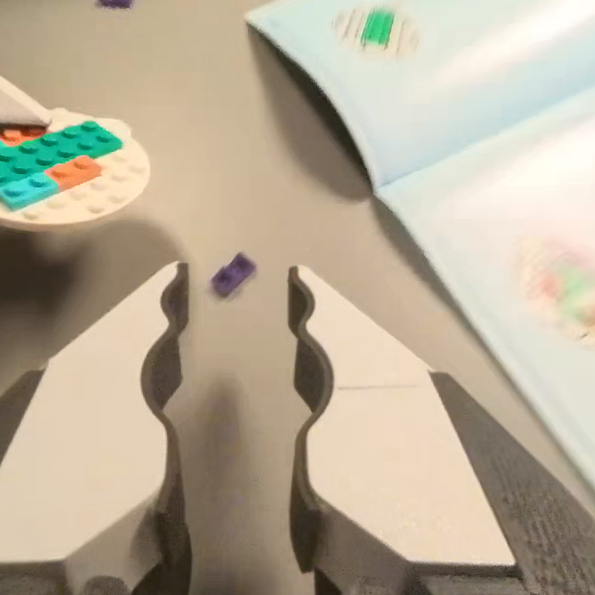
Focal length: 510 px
dist the round white plate at column 86, row 191 to the surface at column 497, row 110, in metres? 0.156 meters
Under 0.1 meters from the camera, the open instruction booklet at column 586, row 135? no
Estimate the real-world distance between the open instruction booklet at column 586, row 135 and the surface at column 123, row 0. (in metres) 0.216 meters
Looking at this photo, is the surface at column 300, row 49 farther from the camera than the round white plate at column 86, row 191? yes
how about the surface at column 123, row 0, is it farther than 0.1 meters from the camera yes
What distance separates the surface at column 300, row 49 from the surface at column 535, row 467, in metres? 0.190 meters
From the camera's point of view, is the surface at column 462, row 222 more than 0.46 meters away? no
